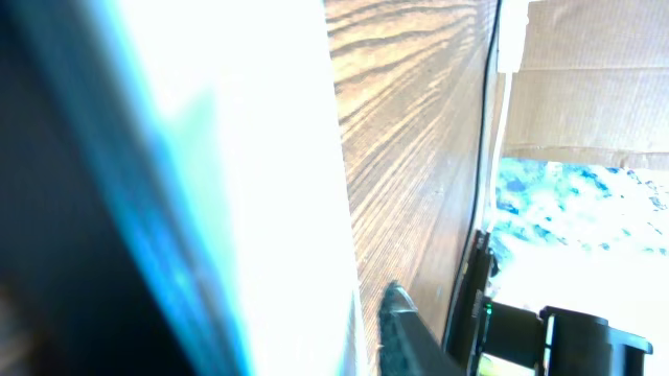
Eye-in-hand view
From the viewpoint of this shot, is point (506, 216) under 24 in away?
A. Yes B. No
B
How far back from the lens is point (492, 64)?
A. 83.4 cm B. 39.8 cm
B
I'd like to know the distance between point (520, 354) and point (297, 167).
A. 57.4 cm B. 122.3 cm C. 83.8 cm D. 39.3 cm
D
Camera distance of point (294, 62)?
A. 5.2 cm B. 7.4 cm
B
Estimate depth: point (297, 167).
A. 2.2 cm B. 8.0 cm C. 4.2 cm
B
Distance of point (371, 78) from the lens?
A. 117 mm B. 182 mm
A
